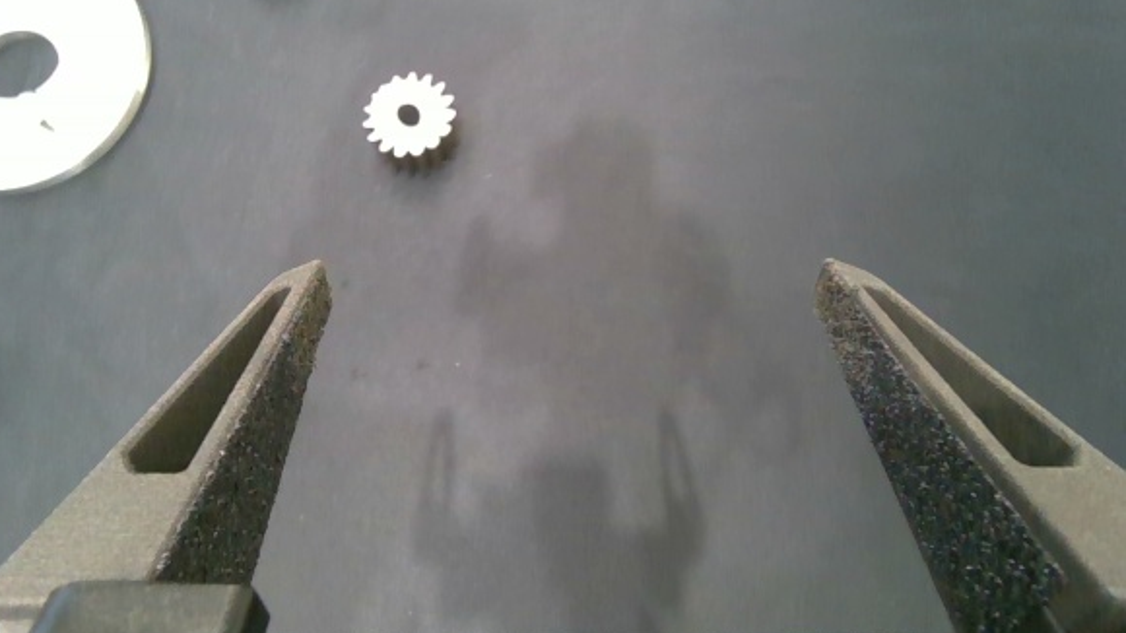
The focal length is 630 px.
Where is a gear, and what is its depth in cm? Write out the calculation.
Pixel: (412, 113)
Opposite edges: (406, 167), (412, 72)
Size in the image = sqrt((412 - 406)**2 + (167 - 72)**2) = 95 px
Actual size ~ 4.7 cm
Distance = focal length * actual size / size in the image = 630 * 4.7 / 95 = 31.2 cm
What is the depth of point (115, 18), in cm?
34.0
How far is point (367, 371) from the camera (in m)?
0.31
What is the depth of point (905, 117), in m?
0.32
